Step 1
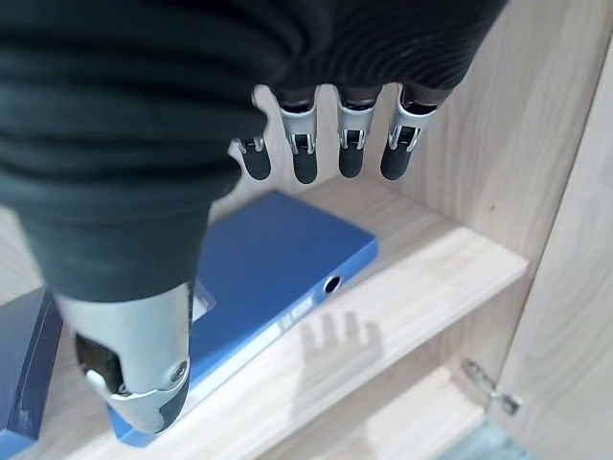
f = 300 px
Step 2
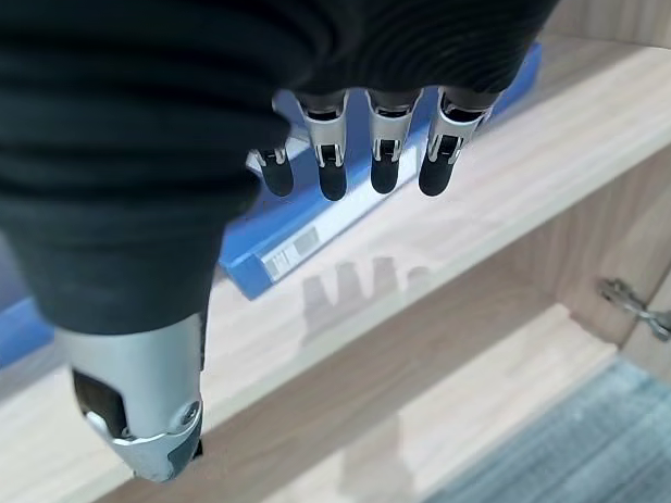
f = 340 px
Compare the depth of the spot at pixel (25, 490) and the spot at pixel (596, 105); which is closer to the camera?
spot at pixel (25, 490)

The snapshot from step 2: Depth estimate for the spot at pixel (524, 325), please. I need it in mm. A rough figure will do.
577

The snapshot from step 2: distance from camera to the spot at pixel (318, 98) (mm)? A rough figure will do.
123

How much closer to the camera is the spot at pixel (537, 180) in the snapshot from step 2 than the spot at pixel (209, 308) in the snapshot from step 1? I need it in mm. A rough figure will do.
60

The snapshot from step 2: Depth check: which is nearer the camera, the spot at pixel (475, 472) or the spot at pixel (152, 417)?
spot at pixel (152, 417)

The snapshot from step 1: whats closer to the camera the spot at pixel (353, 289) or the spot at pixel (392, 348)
spot at pixel (392, 348)

